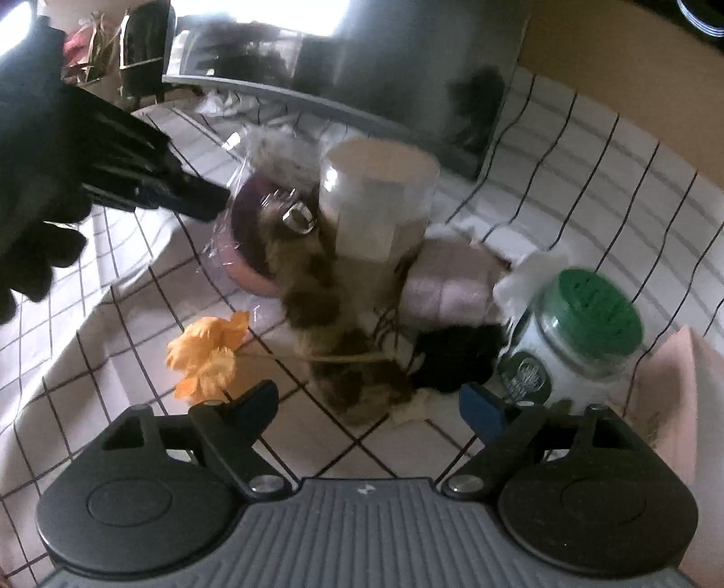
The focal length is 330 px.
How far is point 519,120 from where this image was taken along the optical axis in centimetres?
28.6

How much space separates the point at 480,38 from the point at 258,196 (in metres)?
0.188

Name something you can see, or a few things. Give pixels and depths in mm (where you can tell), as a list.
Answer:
- clear tub [378,199]
- green-lidded jar [574,334]: 146 mm

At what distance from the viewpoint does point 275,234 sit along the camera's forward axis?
0.188m

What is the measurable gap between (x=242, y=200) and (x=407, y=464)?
19.2 centimetres

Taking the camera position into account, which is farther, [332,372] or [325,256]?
[325,256]

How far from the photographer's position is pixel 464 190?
307 mm

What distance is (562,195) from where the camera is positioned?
250 millimetres

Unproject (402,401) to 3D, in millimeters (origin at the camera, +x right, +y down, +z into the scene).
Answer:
(19, 57, 189)

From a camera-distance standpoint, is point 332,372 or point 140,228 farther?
point 140,228

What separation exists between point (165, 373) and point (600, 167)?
15.85 inches

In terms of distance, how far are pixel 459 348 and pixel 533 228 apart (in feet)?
0.501

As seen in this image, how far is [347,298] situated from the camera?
198mm

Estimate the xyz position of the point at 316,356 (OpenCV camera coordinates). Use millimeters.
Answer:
(-28, 28, 174)

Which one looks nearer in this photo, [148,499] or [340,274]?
[148,499]

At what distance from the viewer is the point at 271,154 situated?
219 mm

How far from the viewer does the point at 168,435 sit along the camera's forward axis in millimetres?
71

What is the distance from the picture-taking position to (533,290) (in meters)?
0.180
